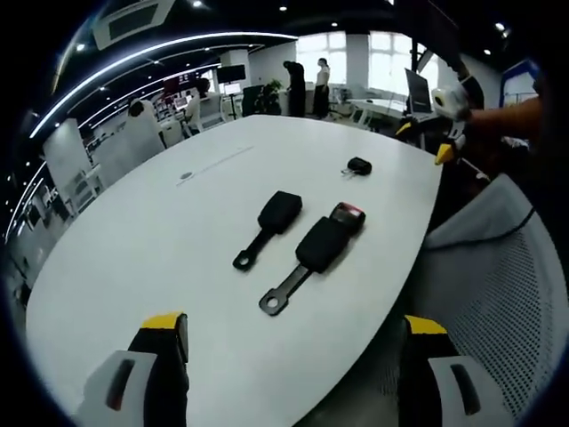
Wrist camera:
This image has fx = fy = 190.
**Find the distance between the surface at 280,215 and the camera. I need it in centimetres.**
~29.4 centimetres.

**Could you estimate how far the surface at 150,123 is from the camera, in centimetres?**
~83.2 centimetres.

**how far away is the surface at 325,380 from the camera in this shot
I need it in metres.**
~0.149 metres.

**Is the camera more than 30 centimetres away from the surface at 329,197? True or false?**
True.

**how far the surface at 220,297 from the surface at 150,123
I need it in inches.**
~51.1 inches.

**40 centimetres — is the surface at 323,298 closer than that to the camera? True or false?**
True.

